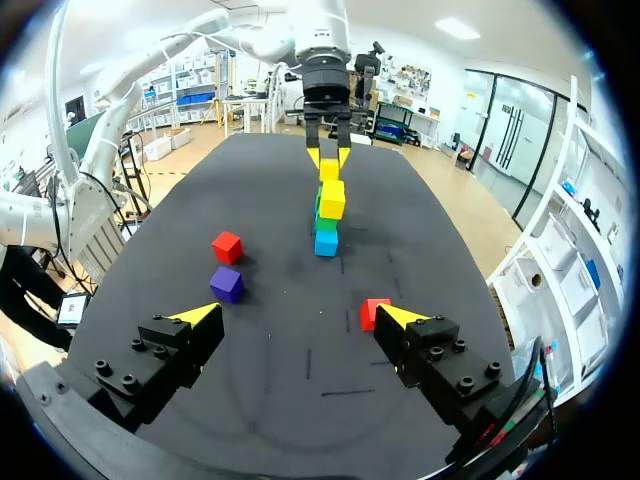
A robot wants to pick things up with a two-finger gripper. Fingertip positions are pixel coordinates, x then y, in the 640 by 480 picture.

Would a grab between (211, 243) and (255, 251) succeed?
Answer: Yes

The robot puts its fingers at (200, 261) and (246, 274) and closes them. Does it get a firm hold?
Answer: No

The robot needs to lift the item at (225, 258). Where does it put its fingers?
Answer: [[203, 252], [256, 252]]

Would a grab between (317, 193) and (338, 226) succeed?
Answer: Yes

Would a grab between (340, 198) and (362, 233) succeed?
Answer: No

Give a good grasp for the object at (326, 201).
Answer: [[311, 207], [347, 212]]

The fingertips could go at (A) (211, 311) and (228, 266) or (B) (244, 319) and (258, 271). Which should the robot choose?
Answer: A

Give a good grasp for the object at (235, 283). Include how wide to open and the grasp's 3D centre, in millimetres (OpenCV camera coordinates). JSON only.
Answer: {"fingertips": [[199, 293], [260, 288]], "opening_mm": 81, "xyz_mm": [-97, 73, 246]}

